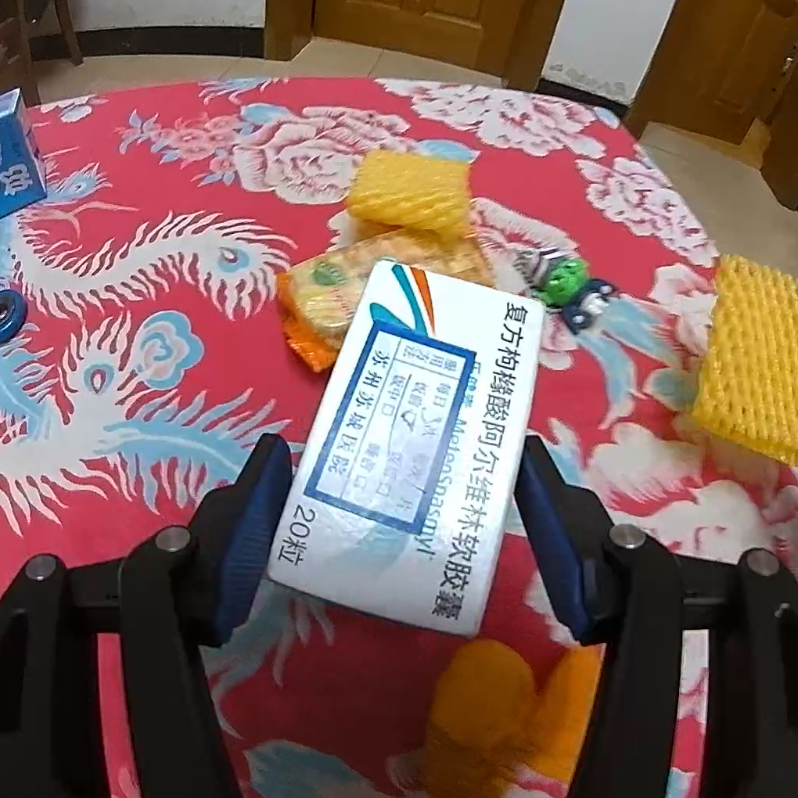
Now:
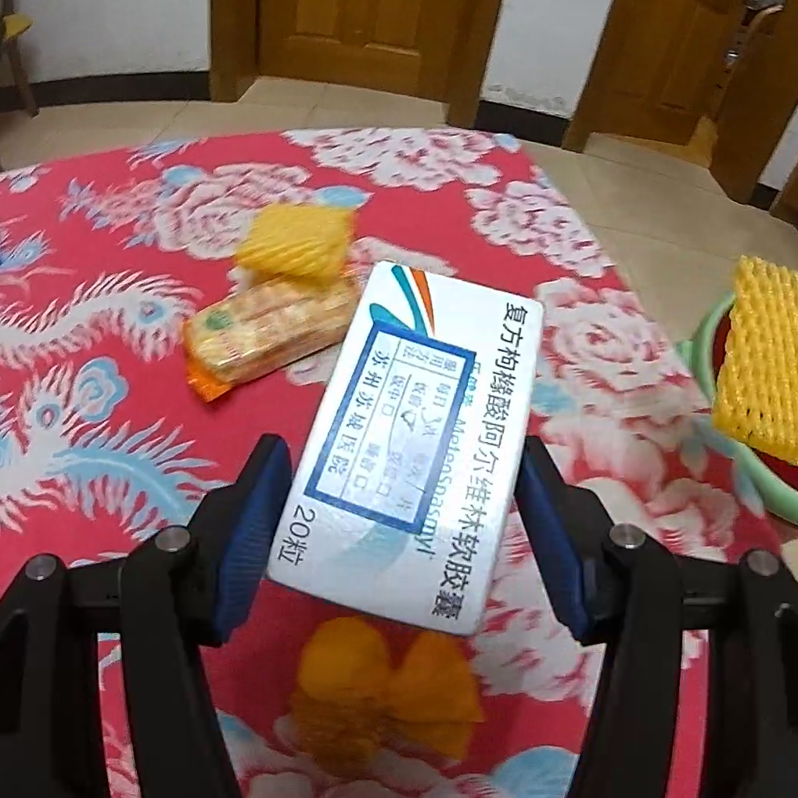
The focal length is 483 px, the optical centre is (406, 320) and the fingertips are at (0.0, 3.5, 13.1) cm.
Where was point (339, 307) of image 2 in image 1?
[467, 270]
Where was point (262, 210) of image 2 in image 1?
[362, 157]
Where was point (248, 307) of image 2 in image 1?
[364, 261]
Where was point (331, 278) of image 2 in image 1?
[456, 237]
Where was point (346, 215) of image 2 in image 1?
[464, 170]
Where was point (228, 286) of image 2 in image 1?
[328, 237]
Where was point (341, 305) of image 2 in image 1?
[468, 269]
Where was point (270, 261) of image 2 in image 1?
[388, 211]
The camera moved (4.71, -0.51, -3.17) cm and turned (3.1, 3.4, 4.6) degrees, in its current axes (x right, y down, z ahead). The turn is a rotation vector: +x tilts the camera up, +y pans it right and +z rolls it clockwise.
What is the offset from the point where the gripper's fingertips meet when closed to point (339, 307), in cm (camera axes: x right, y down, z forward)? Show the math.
Match in image 1: (467, 270)
Lens distortion: small
Without the rotation = (467, 270) rotated by (-3.1, -3.4, -4.6) degrees = (435, 293)
Shift in x = 435 - 339 = 96 px
Pixels from centre = 435 - 406 = 29 px
Depth = (focal length * move right - pixels from centre * move ahead) / shift = (483 * 4.71 - 29 * (-3.17)) / 96 = (2274.93 - (-91.93)) / 96 = 2366.86 / 96 = 24.7 cm
Right of the camera = (x - centre x) * depth / focal length = (339 - 406) * 24.7 / 483 = -3.4 cm
Down from the camera = (y - centre y) * depth / focal length = (307 - 320) * 24.7 / 483 = -0.7 cm
From the fingertips = (right, down, depth) - fingertips = (-3.4, -0.7, 24.7) - (0.0, 3.5, 13.1) = (-3.4, -4.2, 11.6) cm
If I closed now, would that point be between the fingertips? no
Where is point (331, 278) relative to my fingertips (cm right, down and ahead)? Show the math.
Match in image 1: (456, 237)
Lens distortion: small
Without the rotation = (456, 237) rotated by (-3.1, -3.4, -4.6) degrees = (421, 261)
Shift in x = 421 - 331 = 90 px
Pixels from centre = 421 - 406 = 15 px
Depth = (focal length * move right - pixels from centre * move ahead) / shift = (483 * 4.71 - 15 * (-3.17)) / 90 = (2274.93 - (-47.55)) / 90 = 2322.48 / 90 = 25.8 cm
Right of the camera = (x - centre x) * depth / focal length = (331 - 406) * 25.8 / 483 = -4.0 cm
Down from the camera = (y - centre y) * depth / focal length = (278 - 320) * 25.8 / 483 = -2.2 cm
From the fingertips = (right, down, depth) - fingertips = (-4.0, -2.2, 25.8) - (0.0, 3.5, 13.1) = (-4.0, -5.7, 12.7) cm
If I closed now, would that point be between the fingertips? no
